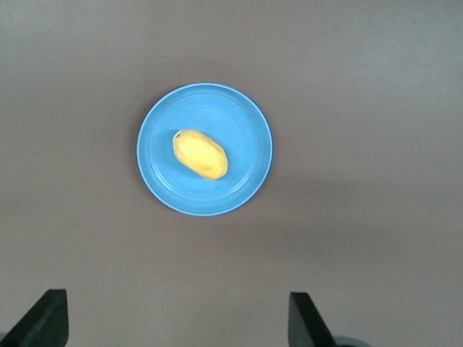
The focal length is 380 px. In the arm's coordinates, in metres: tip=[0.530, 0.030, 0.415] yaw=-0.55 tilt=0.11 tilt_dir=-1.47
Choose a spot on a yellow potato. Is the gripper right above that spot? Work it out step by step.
Yellow potato: at (196, 149)
Where the gripper would land: (178, 154)
Gap right in the image: about 0.025 m
Gap up in the image: about 0.007 m
Image right, in the arm's axes = (cos(yaw), sin(yaw)) = (cos(-0.55), sin(-0.55)) = (0.853, -0.523)
Image up, in the arm's axes = (-sin(yaw), cos(yaw)) = (0.523, 0.853)
Move = gap right * image right + gap up * image up = 0.025 * (0.853, -0.523) + 0.007 * (0.523, 0.853) = (0.025, -0.007) m
New position = tip + move = (0.530, 0.030) + (0.025, -0.007) = (0.555, 0.023) m
Distance to move = sqrt(0.025^2 + (-0.007)^2) = 0.026 m
Lined up (within 0.02 m)? 0.026 >= 0.02, so no
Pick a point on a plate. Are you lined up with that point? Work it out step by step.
Plate: at (211, 108)
Where the gripper would land: (178, 154)
Gap right in the image: about 0.051 m
Gap up in the image: about 0.059 m
Image right, in the arm's axes = (cos(yaw), sin(yaw)) = (cos(-0.55), sin(-0.55)) = (0.853, -0.523)
Image up, in the arm's axes = (-sin(yaw), cos(yaw)) = (0.523, 0.853)
Move = gap right * image right + gap up * image up = 0.051 * (0.853, -0.523) + 0.059 * (0.523, 0.853) = (0.074, 0.024) m
New position = tip + move = (0.530, 0.030) + (0.074, 0.024) = (0.604, 0.054) m
Distance to move = sqrt(0.074^2 + 0.024^2) = 0.078 m
Lined up (within 0.02 m)? 0.078 >= 0.02, so no
